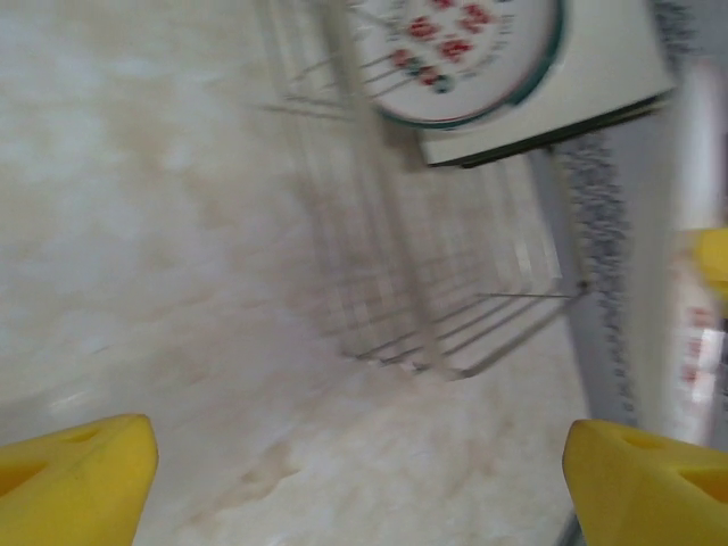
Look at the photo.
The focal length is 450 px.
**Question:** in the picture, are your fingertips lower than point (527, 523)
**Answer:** no

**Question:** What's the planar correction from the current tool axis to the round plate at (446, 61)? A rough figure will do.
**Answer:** 3 in to the right and 3 in up

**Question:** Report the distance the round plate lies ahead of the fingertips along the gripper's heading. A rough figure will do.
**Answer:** 14 in

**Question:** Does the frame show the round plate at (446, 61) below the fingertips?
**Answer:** no

